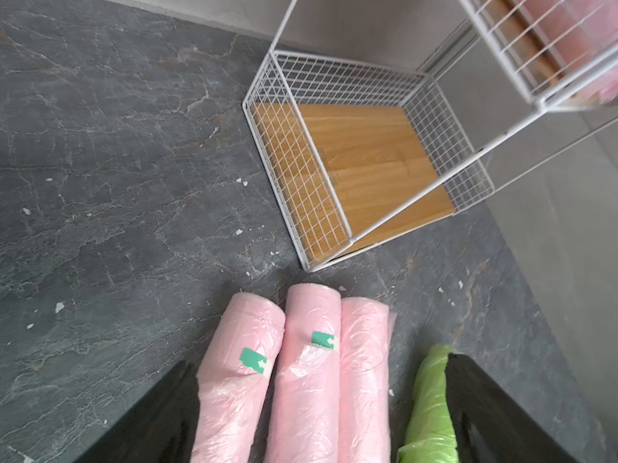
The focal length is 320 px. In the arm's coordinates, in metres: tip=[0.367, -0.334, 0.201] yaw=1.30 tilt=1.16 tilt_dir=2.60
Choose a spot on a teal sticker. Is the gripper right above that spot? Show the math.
Teal sticker: pixel (253, 360)
Spot straight below the gripper: (206, 408)
Error right in the picture: about 0.026 m
Error up in the picture: about 0.027 m
Picture right, in the arm's axes = (cos(yaw), sin(yaw)) = (cos(1.30), sin(1.30)) = (0.267, 0.964)
Picture up, in the arm's axes = (-sin(yaw), cos(yaw)) = (-0.964, 0.267)
Move = error right * picture right + error up * picture up = 0.026 * (0.267, 0.964) + 0.027 * (-0.964, 0.267) = (-0.019, 0.032) m
New position = tip + move = (0.367, -0.334) + (-0.019, 0.032) = (0.348, -0.302) m
Length of the move = sqrt((-0.019)^2 + 0.032^2) = 0.037 m
Lined up (within 0.02 m)? 0.037 >= 0.02, so no
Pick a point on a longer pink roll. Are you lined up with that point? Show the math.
Longer pink roll: pixel (231, 384)
Spot straight below the gripper: (206, 408)
Error right in the picture: about 0.012 m
Error up in the picture: about 0.013 m
Picture right, in the arm's axes = (cos(yaw), sin(yaw)) = (cos(1.30), sin(1.30)) = (0.267, 0.964)
Picture up, in the arm's axes = (-sin(yaw), cos(yaw)) = (-0.964, 0.267)
Move = error right * picture right + error up * picture up = 0.012 * (0.267, 0.964) + 0.013 * (-0.964, 0.267) = (-0.009, 0.015) m
New position = tip + move = (0.367, -0.334) + (-0.009, 0.015) = (0.358, -0.319) m
Length of the move = sqrt((-0.009)^2 + 0.015^2) = 0.017 m
Lined up (within 0.02 m)? 0.017 < 0.02, so yes
